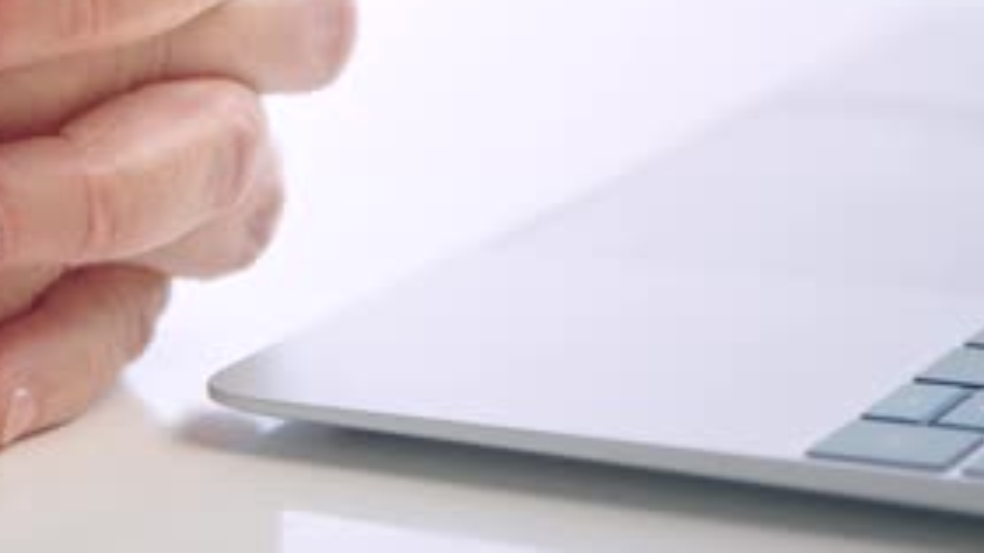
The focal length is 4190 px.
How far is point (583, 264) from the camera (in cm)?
51.6
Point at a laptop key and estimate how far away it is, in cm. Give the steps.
Pixel: (898, 446)
Endpoints: (814, 446), (975, 446)
Apparent span = 975 - 814 = 161 px
Real span ~ 1.7 cm
Distance from the camera = focal length * real span / apparent span = 4190 * 1.7 / 161 = 44.2 cm
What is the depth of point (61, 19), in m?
0.47
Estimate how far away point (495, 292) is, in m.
0.50
